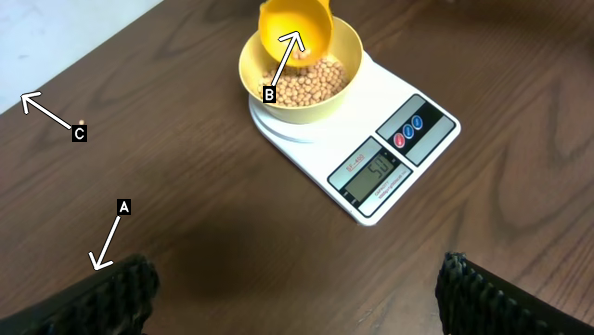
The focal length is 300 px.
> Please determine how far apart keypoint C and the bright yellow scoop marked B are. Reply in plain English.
The straight-line distance between keypoint C and the bright yellow scoop marked B is 41.4cm.
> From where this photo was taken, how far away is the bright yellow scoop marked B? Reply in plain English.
The camera is separated from the bright yellow scoop marked B by 28.3cm.
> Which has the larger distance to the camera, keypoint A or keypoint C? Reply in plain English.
Of keypoint A and keypoint C, the one farther from the camera is keypoint C.
